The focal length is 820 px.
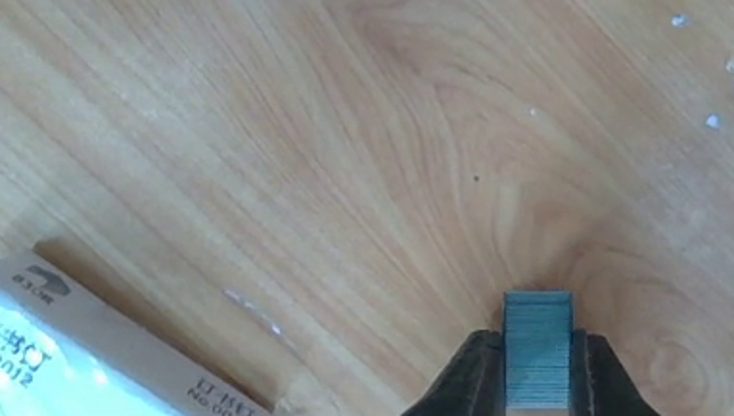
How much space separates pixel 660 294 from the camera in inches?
5.66

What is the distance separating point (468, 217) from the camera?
0.147m

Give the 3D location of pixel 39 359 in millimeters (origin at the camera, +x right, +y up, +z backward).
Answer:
(-53, -26, -148)

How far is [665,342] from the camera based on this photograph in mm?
146

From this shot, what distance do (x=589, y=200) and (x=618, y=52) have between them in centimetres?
2.6

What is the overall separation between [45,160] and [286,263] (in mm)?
45

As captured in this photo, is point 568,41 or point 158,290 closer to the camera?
point 568,41

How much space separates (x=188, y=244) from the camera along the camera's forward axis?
0.519ft

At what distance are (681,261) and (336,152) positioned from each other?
65 millimetres

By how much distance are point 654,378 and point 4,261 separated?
0.118 m

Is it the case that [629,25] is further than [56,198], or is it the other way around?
[56,198]

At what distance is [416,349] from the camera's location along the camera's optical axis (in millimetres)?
155

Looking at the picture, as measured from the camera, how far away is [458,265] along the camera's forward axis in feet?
0.491

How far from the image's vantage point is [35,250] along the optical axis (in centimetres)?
16.4

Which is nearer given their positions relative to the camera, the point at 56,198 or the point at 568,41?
the point at 568,41

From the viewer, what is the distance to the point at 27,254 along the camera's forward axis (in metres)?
0.160

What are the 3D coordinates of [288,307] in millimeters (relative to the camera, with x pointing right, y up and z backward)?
(-14, -19, -158)

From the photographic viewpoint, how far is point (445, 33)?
14.0 centimetres

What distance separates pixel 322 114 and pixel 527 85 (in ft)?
0.117

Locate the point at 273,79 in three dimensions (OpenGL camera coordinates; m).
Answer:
(-0.015, 0.022, -0.147)
